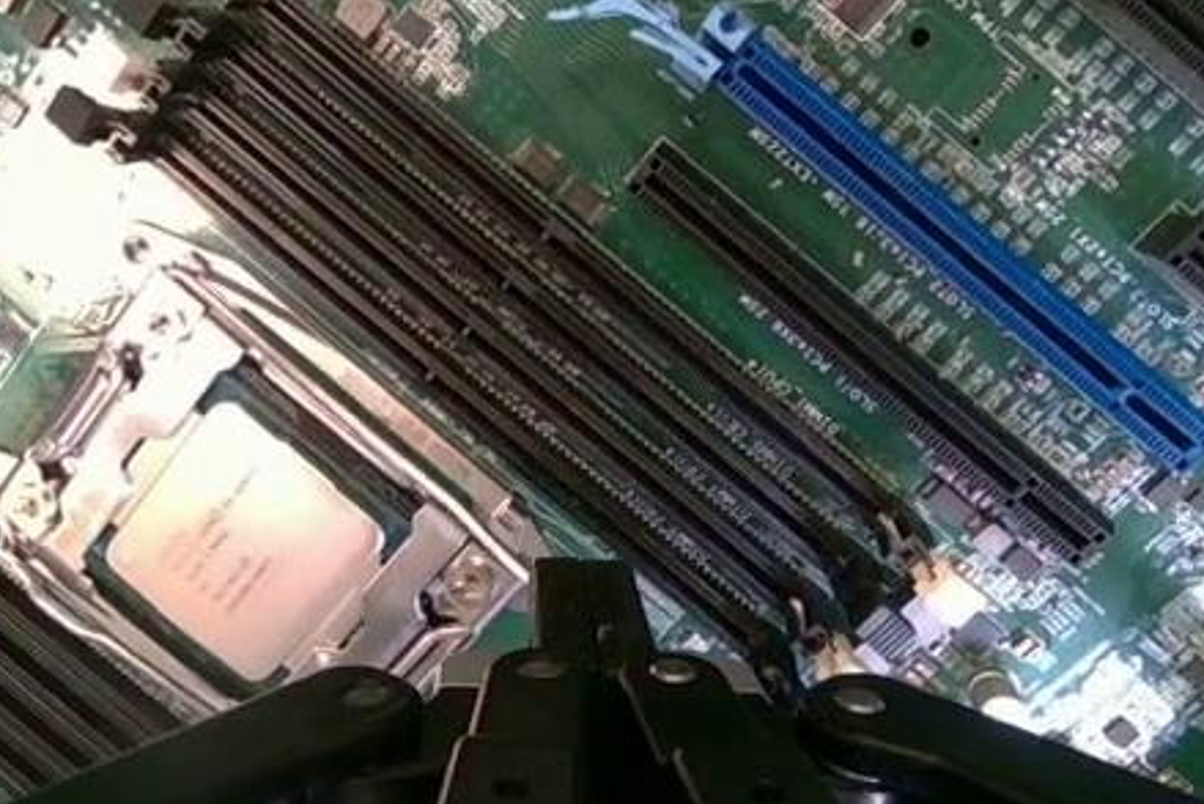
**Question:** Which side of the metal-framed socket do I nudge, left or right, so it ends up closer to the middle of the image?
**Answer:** left

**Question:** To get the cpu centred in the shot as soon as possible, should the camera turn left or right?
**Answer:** left

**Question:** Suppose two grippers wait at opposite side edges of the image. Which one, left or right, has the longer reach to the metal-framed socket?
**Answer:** right

